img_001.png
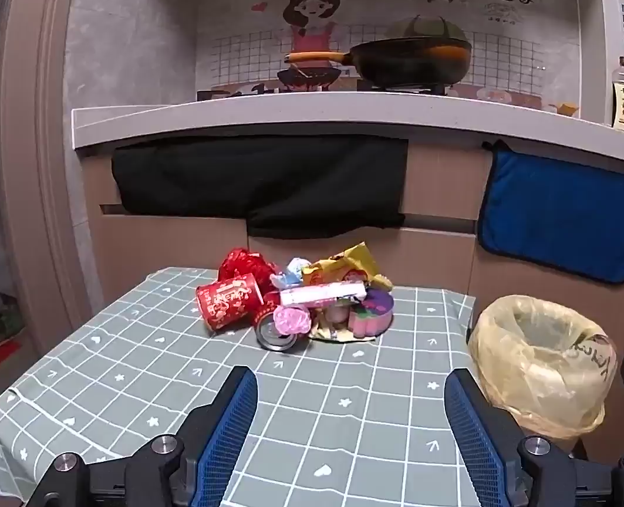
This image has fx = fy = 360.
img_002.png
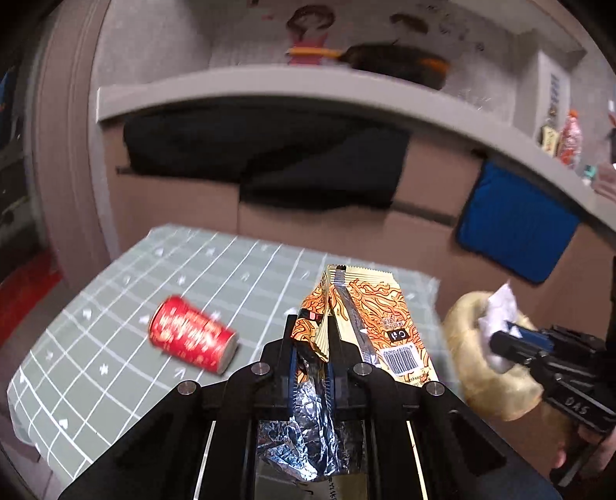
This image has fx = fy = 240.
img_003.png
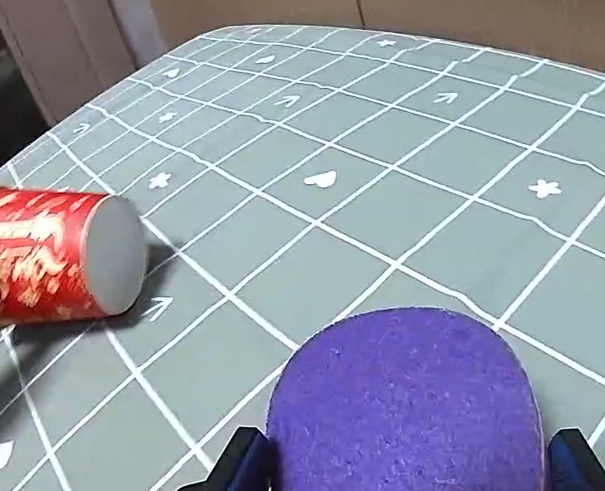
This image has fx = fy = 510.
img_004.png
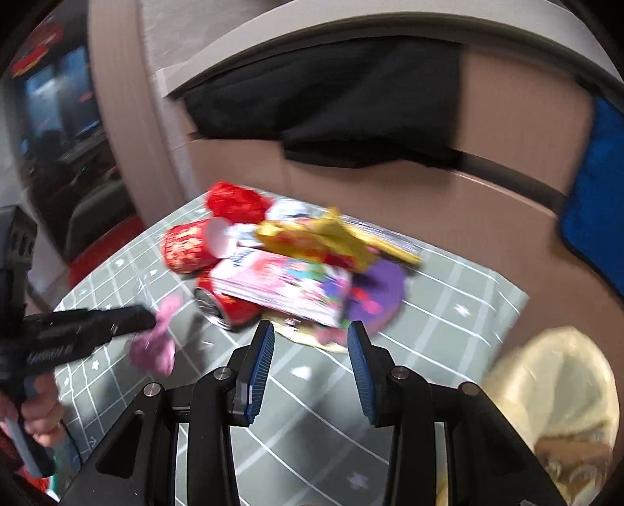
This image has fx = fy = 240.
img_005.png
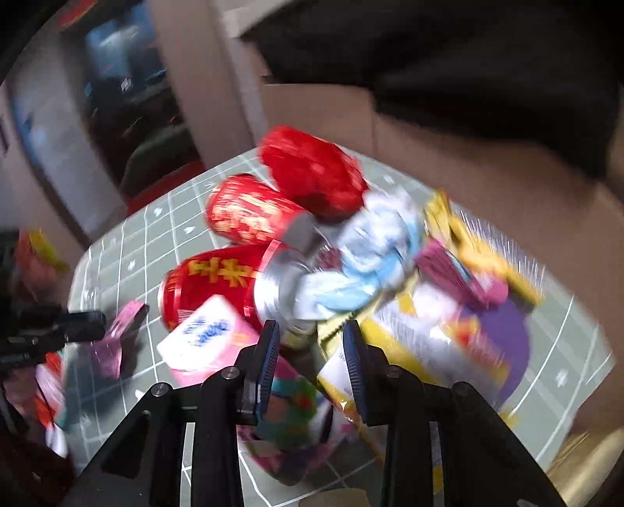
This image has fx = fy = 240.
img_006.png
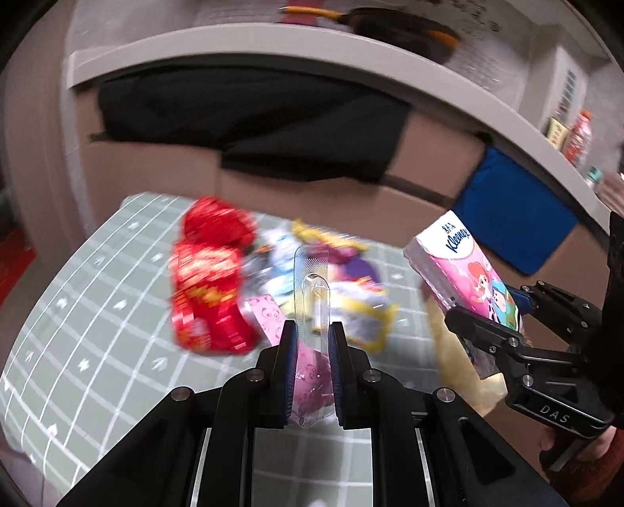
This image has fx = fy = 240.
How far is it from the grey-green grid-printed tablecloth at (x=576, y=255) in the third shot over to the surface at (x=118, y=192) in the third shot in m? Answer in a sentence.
A string stretched from the grey-green grid-printed tablecloth at (x=576, y=255) in the third shot to the surface at (x=118, y=192) in the third shot would measure 0.259 metres.

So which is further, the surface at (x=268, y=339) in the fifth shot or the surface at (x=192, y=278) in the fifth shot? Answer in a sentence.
Of the pair the surface at (x=268, y=339) in the fifth shot and the surface at (x=192, y=278) in the fifth shot, the one farther out is the surface at (x=192, y=278) in the fifth shot.

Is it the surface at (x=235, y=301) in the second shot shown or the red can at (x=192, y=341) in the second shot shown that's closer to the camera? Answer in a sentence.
Between the surface at (x=235, y=301) in the second shot shown and the red can at (x=192, y=341) in the second shot shown, the one more in the foreground is the red can at (x=192, y=341) in the second shot shown.

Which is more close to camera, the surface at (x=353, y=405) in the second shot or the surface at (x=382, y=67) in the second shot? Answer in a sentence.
Between the surface at (x=353, y=405) in the second shot and the surface at (x=382, y=67) in the second shot, the lens is nearest to the surface at (x=353, y=405) in the second shot.

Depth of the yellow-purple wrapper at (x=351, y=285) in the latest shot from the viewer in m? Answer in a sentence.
The camera sees the yellow-purple wrapper at (x=351, y=285) in the latest shot at a depth of 0.289 metres.

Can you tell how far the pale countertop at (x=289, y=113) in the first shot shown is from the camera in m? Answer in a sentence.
The estimated depth of the pale countertop at (x=289, y=113) in the first shot shown from the camera is 0.598 metres.

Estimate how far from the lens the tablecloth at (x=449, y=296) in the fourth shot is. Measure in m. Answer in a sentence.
The estimated depth of the tablecloth at (x=449, y=296) in the fourth shot from the camera is 0.238 metres.

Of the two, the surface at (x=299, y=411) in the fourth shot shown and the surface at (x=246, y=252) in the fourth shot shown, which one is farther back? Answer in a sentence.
Measured from the camera, the farther of the surface at (x=299, y=411) in the fourth shot shown and the surface at (x=246, y=252) in the fourth shot shown is the surface at (x=246, y=252) in the fourth shot shown.

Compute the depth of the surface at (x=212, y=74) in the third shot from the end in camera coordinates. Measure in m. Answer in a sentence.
The distance from the camera to the surface at (x=212, y=74) in the third shot from the end is 0.400 metres.

